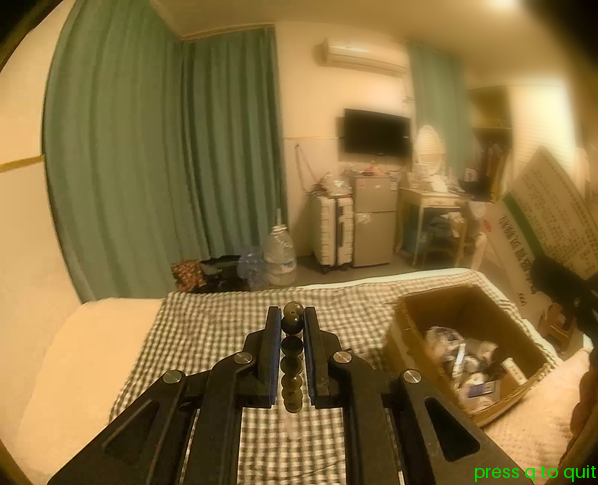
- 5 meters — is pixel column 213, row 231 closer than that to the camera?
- Yes
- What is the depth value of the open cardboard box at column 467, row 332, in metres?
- Estimated at 0.38 meters.
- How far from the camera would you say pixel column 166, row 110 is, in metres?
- It's roughly 1.36 meters from the lens.
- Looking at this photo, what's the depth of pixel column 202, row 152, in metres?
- The depth is 1.83 meters.
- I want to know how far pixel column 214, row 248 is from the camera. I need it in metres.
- Maybe 2.19 meters.
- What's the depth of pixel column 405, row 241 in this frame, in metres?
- Looks like 2.12 meters.
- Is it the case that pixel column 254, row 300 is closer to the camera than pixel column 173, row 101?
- Yes
